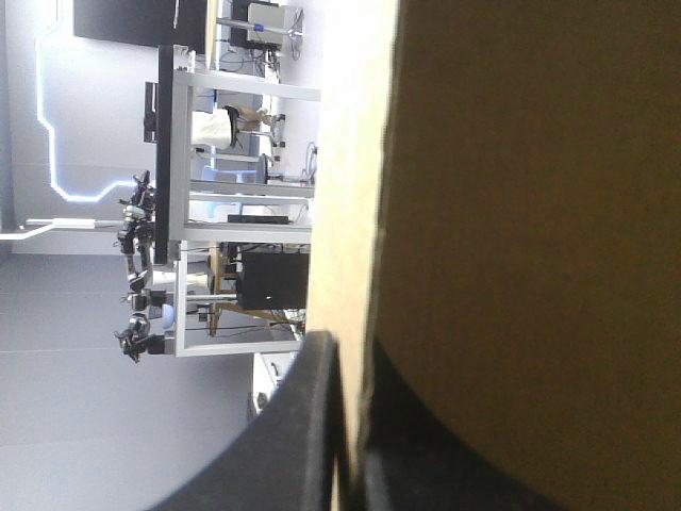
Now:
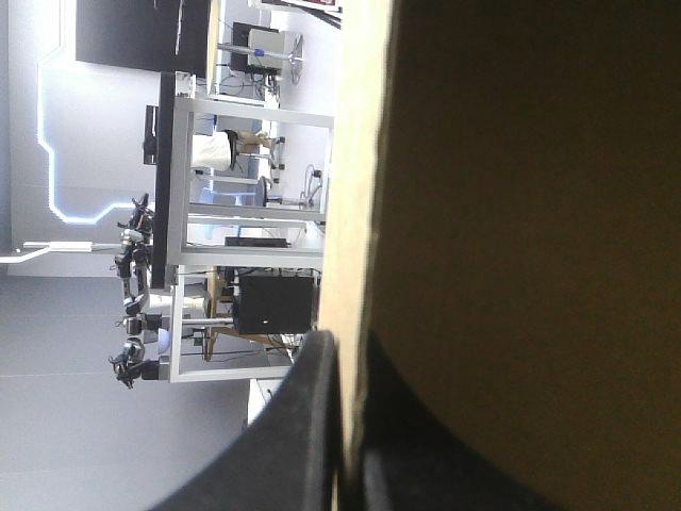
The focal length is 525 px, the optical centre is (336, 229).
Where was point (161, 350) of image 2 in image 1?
[166, 325]
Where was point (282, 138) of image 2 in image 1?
[283, 116]
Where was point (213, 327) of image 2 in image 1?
[217, 303]
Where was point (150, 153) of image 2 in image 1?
[150, 130]
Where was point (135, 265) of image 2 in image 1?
[138, 242]
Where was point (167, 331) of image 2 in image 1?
[172, 307]
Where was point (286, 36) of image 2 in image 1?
[286, 11]
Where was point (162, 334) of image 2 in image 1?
[166, 310]
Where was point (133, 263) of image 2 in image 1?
[136, 240]
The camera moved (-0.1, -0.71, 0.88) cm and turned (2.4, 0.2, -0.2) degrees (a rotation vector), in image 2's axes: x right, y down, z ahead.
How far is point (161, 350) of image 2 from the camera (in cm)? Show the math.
In image 1: (166, 325)
Lens distortion: small
Without the rotation = (166, 325) rotated by (-2.4, -0.2, 0.2) degrees = (162, 347)
Disparity in y = 347 − 350 = -3 px, too small to triangulate
Depth by eye ≈ 243.2 cm
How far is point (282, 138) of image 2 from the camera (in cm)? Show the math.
In image 1: (283, 116)
Lens distortion: small
Without the rotation = (283, 116) rotated by (-2.4, -0.2, 0.2) degrees = (282, 139)
Disparity in y = 139 − 138 = 1 px, too small to triangulate
Depth by eye ≈ 443.0 cm
